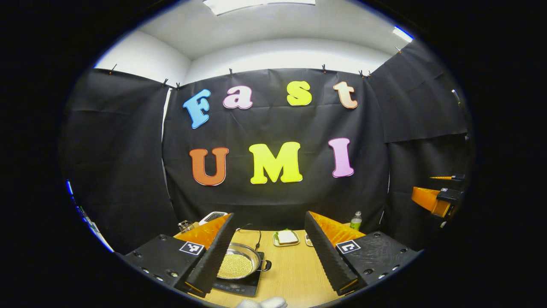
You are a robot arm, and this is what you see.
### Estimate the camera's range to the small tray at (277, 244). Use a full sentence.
The camera's distance to the small tray at (277, 244) comes out to 582 mm.

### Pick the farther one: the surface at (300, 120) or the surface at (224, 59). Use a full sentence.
Seen from the camera, of the surface at (300, 120) and the surface at (224, 59) the further one is the surface at (224, 59).

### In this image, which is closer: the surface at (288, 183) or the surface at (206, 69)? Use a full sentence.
Of the surface at (206, 69) and the surface at (288, 183), the one nearer the lens is the surface at (288, 183).

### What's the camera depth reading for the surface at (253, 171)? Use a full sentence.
Judging by eye, the surface at (253, 171) is 862 mm from the camera.

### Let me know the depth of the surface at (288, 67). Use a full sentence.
Judging by eye, the surface at (288, 67) is 949 mm from the camera.

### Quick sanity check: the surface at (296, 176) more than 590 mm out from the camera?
Yes.

